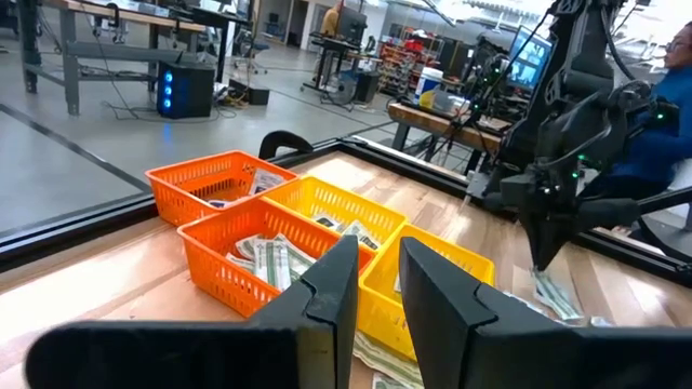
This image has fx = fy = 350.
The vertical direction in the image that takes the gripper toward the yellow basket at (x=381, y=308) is down.
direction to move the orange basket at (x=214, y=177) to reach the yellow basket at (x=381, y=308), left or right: right
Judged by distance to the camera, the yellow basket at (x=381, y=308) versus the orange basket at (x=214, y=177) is closer.
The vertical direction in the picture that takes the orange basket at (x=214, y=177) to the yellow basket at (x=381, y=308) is down.
